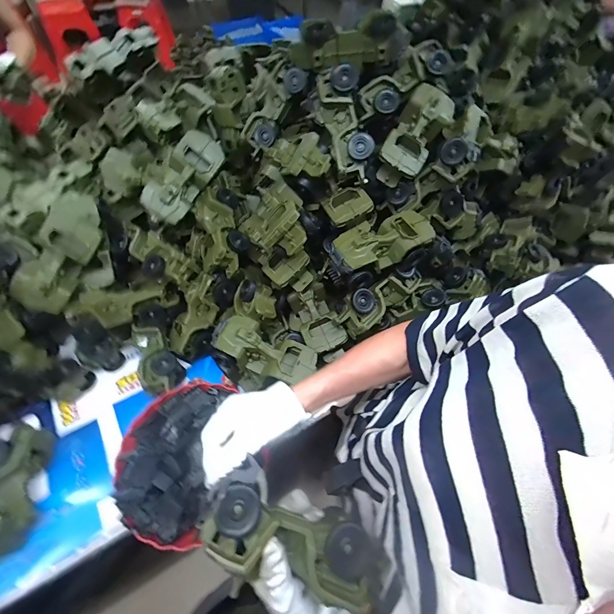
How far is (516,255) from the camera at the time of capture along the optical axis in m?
0.644

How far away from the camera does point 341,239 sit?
529mm

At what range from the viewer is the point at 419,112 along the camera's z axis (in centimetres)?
56.1

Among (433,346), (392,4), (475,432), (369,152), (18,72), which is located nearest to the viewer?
(475,432)

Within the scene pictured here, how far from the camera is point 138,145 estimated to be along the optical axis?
67.1 cm

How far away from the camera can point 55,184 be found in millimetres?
605

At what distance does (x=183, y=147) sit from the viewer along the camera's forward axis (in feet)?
1.877

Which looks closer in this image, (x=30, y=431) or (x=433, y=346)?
(x=433, y=346)

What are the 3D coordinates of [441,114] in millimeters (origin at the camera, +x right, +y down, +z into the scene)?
(236, -338, 551)

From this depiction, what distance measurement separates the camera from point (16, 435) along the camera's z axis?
0.515m

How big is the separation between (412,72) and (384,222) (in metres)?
0.284

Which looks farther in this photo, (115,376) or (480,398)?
(115,376)

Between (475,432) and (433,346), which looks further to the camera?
(433,346)

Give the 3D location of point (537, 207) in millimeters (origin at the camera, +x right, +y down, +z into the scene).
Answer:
(497, -213, 675)

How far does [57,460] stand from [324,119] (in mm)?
767

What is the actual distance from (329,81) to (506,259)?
48.3cm

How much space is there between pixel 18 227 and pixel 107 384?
33.1cm

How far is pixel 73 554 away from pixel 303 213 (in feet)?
2.128

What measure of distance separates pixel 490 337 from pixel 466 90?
0.592 metres

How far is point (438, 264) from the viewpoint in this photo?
2.141 feet

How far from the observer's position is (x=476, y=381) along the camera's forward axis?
0.786 feet

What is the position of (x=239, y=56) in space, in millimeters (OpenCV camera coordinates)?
(-158, -590, 741)

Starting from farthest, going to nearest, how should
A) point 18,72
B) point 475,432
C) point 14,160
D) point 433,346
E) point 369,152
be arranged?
point 18,72 > point 14,160 > point 369,152 > point 433,346 > point 475,432
